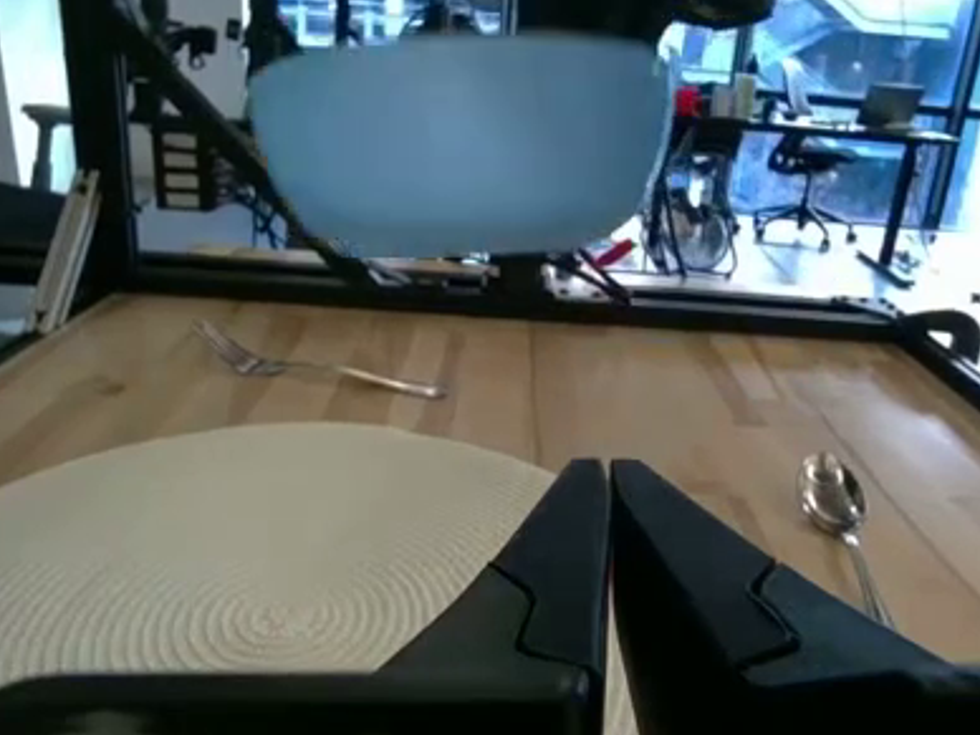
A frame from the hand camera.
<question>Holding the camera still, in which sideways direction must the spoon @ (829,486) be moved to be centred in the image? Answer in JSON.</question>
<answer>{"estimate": "left"}</answer>
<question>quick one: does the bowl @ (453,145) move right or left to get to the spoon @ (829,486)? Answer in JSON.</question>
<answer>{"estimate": "right"}</answer>
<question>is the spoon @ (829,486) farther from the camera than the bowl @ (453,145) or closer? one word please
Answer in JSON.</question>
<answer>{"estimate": "farther"}</answer>
